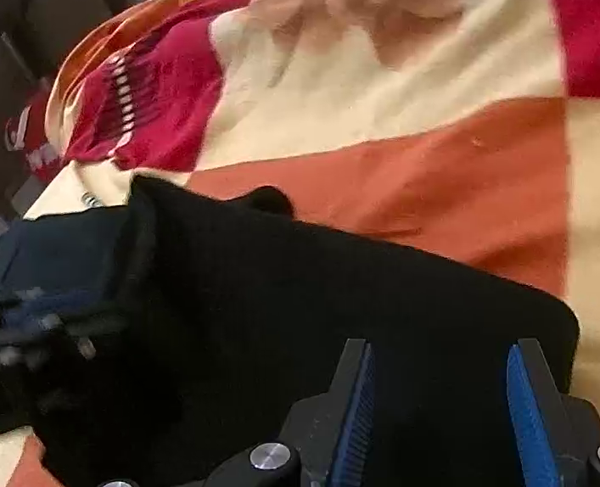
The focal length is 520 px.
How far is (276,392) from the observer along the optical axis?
0.509 feet

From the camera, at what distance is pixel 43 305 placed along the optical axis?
0.16 metres

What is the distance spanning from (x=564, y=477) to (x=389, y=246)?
10.0 centimetres

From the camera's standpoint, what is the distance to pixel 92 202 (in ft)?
1.29

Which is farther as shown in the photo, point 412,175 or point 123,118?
point 123,118

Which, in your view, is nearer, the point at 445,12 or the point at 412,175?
the point at 412,175

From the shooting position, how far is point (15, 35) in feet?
6.78

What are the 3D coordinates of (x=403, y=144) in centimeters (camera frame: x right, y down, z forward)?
(5.6, -5.5, 28.1)

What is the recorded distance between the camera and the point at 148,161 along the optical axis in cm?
40.5

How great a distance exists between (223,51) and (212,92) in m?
0.03

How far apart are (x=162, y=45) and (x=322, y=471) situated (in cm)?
44.3

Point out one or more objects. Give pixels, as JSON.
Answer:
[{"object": "dark side table", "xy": [4, 21]}]

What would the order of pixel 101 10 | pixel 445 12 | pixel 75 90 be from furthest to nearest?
pixel 101 10
pixel 75 90
pixel 445 12

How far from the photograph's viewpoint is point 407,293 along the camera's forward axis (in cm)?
14.9

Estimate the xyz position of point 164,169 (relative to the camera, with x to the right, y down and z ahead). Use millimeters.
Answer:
(-104, -54, 384)

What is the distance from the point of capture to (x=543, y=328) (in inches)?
5.41

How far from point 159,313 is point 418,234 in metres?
0.13

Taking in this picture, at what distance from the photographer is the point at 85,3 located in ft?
5.68
